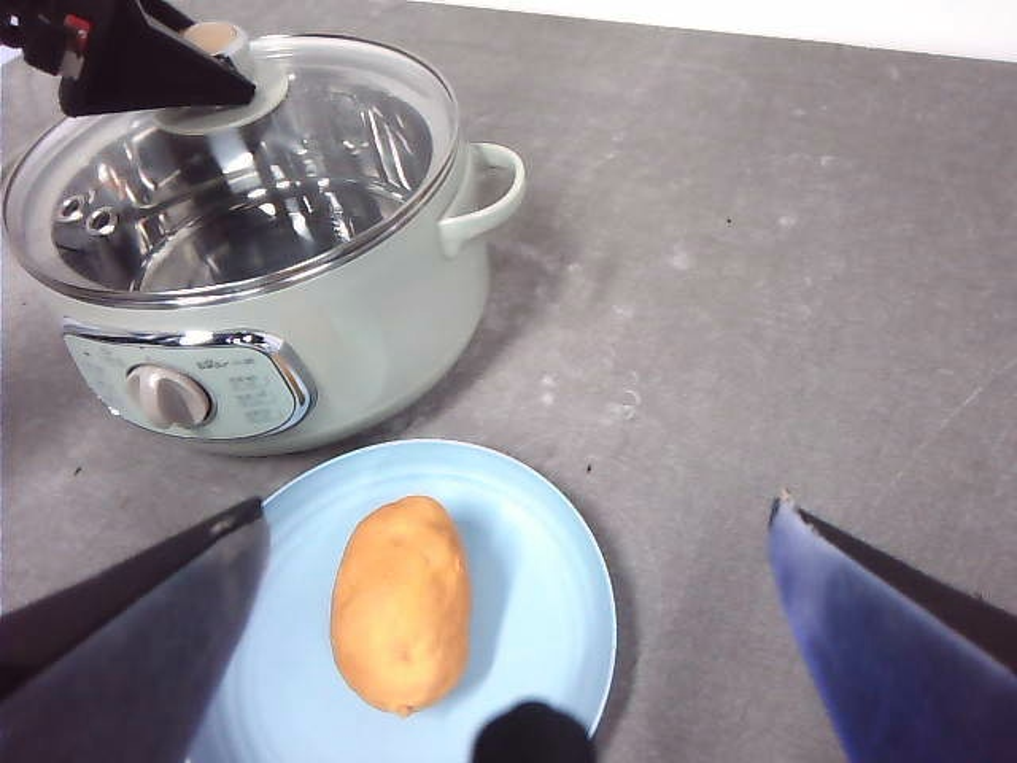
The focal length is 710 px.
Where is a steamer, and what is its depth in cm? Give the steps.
Location: (367, 318)
Opposite edges: (75, 362), (460, 122)
Size in pixels = sqrt((460 - 75)^2 + (362 - 122)^2) = 454 px
Actual size ≈ 22.6 cm
Distance = focal length * actual size / size in pixels = 710 * 22.6 / 454 = 35.3 cm
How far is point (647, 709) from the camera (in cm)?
6.9
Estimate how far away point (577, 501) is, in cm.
38.9
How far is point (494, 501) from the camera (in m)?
0.384
